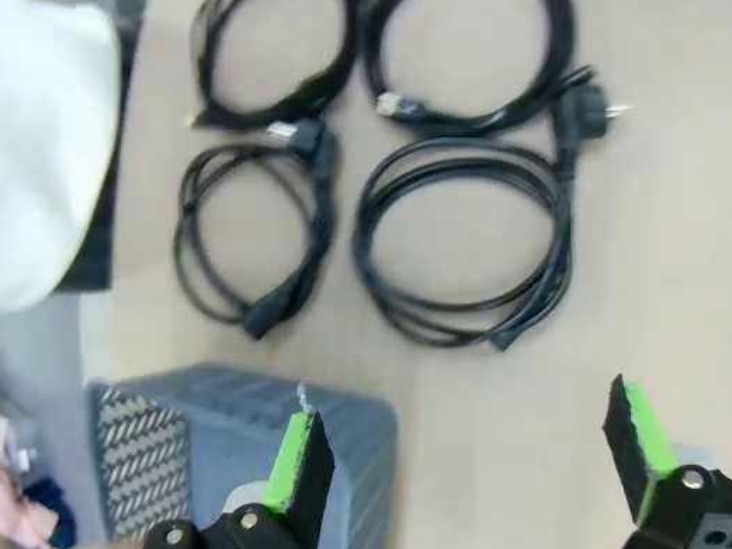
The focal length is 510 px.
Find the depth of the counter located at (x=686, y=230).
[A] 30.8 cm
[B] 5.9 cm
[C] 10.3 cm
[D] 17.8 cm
A
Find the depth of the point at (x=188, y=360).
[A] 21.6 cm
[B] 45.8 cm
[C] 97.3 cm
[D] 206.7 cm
B
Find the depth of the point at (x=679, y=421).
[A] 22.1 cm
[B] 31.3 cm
B
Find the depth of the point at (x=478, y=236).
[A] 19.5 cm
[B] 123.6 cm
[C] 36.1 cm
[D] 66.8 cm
C
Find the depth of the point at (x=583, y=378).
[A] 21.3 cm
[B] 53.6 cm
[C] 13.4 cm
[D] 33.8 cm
D
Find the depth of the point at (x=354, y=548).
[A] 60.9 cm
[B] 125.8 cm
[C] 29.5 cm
C
